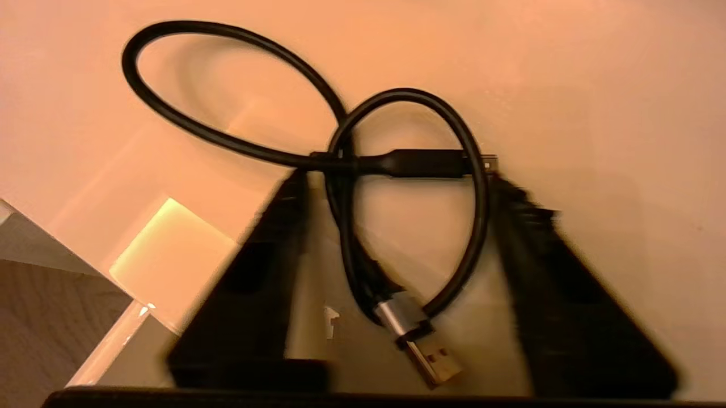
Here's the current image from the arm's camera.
Operator: I need to know if the spot at pixel [30, 292] is closer than 40 inches to the camera.
Robot: Yes
Operator: How far is the spot at pixel [33, 291] from where the picture was taken? In inches, please.
Robot: Approx. 21.7 inches
Operator: Looking at this photo, what's the depth of the spot at pixel [82, 345]? In inches, please.
Robot: Approx. 20.6 inches
Operator: For this image, determine the depth of the spot at pixel [25, 301]. In inches, please.
Robot: Approx. 21.6 inches
Operator: If I'm looking through this camera, how far away is the spot at pixel [74, 292]? In inches, please.
Robot: Approx. 21.6 inches
Operator: Estimate depth: the spot at pixel [62, 360]. In inches, please.
Robot: Approx. 20.4 inches
